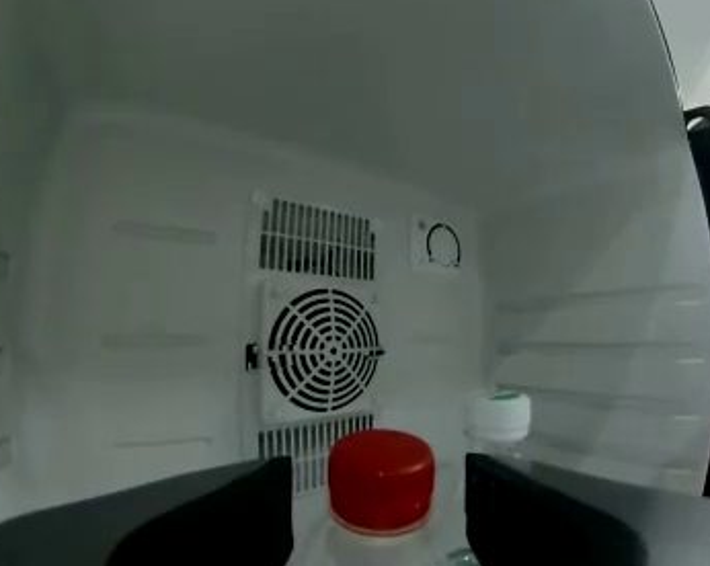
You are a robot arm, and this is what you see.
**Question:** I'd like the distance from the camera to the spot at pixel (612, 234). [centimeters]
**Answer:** 19.4 cm

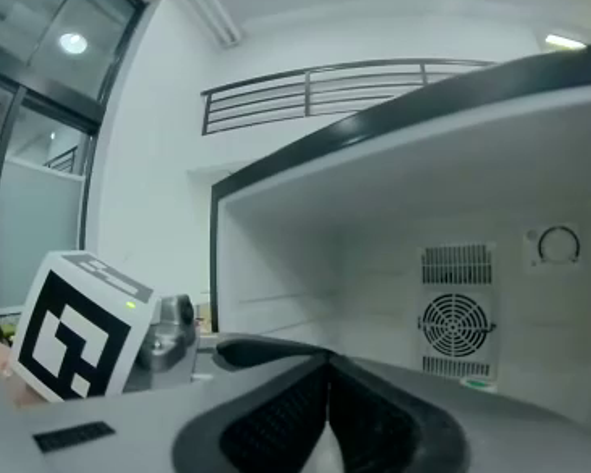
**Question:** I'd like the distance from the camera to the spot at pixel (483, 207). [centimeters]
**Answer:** 21.2 cm

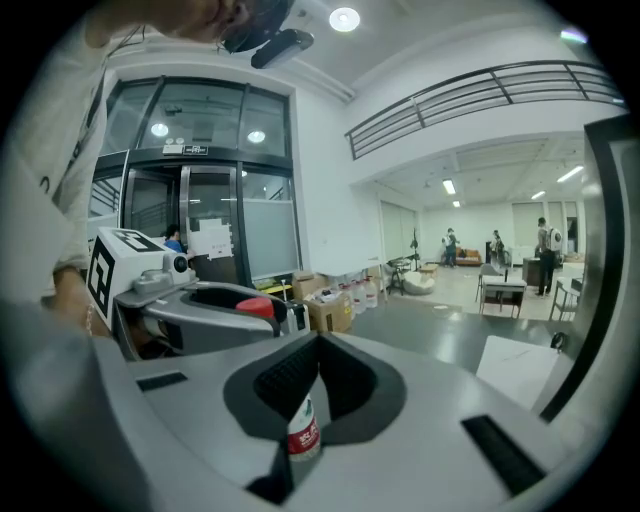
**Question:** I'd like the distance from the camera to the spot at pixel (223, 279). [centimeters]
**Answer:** 189.5 cm

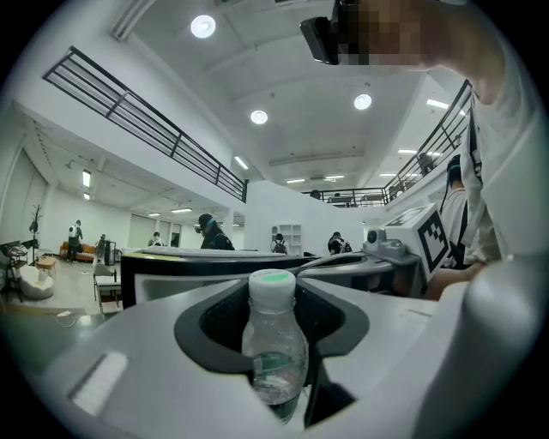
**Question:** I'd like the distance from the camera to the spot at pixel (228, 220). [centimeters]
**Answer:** 398.0 cm

